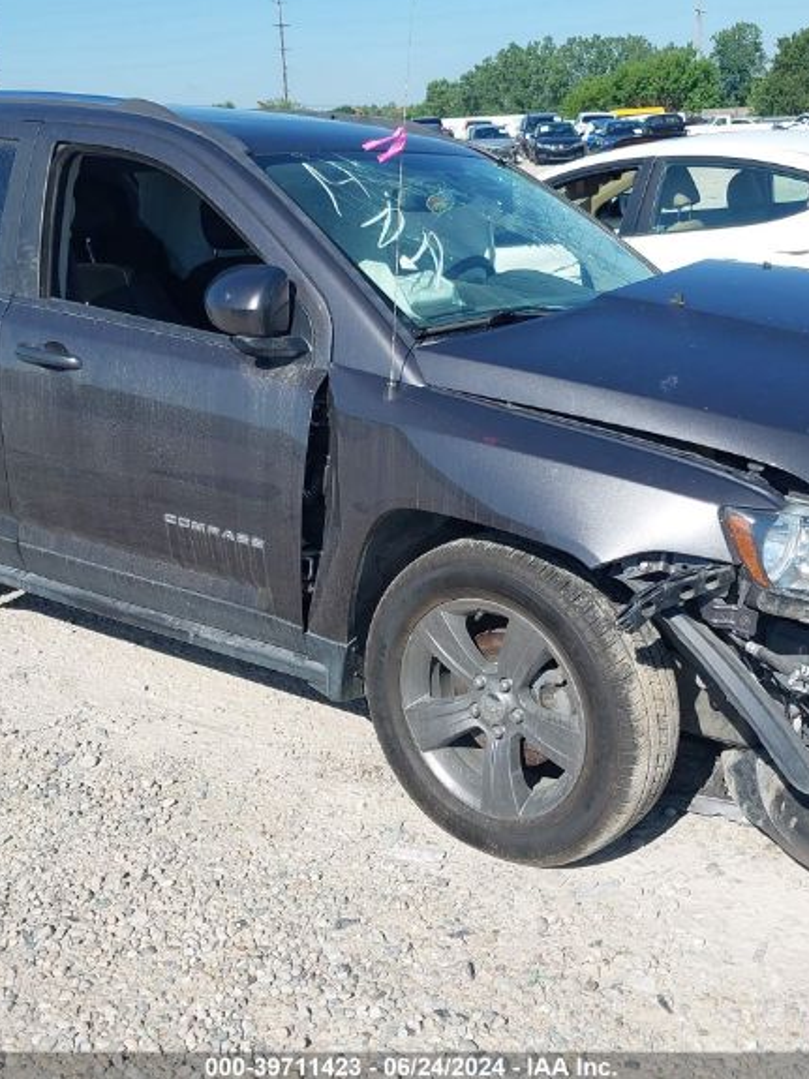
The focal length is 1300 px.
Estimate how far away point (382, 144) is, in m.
4.38
